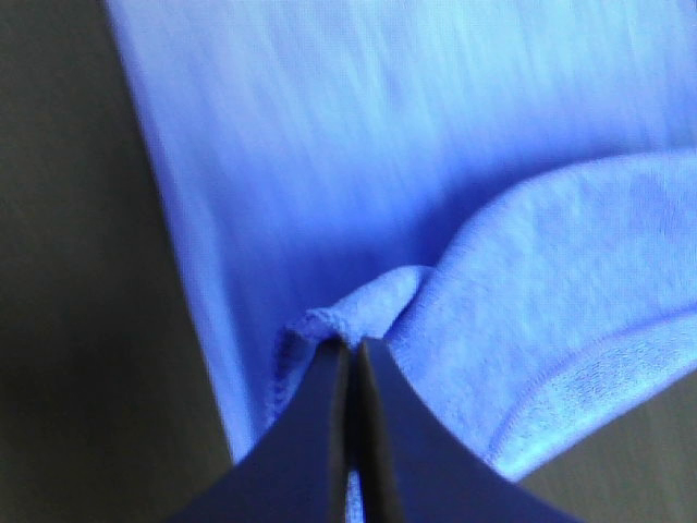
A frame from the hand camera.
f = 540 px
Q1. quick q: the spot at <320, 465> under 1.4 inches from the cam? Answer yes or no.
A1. no

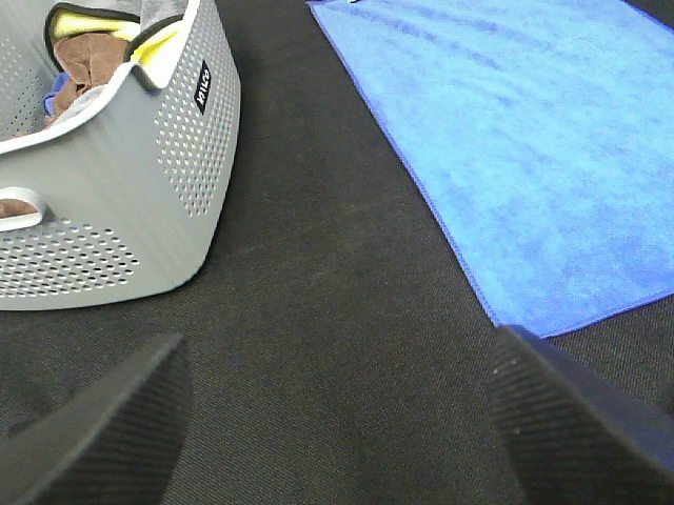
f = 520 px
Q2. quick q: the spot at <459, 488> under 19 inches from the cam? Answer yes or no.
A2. yes

